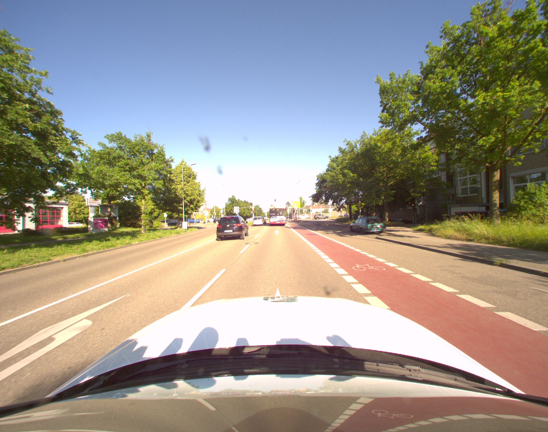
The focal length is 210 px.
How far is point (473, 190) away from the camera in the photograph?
23.2m

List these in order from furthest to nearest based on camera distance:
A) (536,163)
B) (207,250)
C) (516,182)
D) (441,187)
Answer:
1. (441,187)
2. (516,182)
3. (536,163)
4. (207,250)

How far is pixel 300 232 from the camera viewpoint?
66.1ft

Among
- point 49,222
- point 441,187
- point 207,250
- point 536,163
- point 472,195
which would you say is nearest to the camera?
point 207,250

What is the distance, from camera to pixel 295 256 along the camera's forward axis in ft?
26.9

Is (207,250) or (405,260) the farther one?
(207,250)

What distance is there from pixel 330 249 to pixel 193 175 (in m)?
25.1

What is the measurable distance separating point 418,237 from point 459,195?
52.2 ft

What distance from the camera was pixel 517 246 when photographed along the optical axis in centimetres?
841

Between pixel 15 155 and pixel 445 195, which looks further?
pixel 445 195

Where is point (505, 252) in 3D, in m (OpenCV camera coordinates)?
(8.32, 1.28, 7.49)

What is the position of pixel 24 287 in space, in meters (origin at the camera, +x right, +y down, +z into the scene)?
(-6.43, 1.82, 5.58)

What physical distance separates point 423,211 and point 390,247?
19579mm

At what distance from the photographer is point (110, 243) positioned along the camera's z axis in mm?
13842

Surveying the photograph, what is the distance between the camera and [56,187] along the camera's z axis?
11.0 meters

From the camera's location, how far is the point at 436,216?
23.3 meters

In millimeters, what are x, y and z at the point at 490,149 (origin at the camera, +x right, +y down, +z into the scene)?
(12229, -3696, 11787)

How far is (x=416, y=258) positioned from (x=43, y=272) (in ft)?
42.7

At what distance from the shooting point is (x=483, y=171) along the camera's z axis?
11910mm

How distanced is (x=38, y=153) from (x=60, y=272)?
4.98m

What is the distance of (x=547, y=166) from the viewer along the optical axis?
15557 mm

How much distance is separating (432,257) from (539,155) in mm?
17876

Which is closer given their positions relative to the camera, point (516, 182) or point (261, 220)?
point (516, 182)
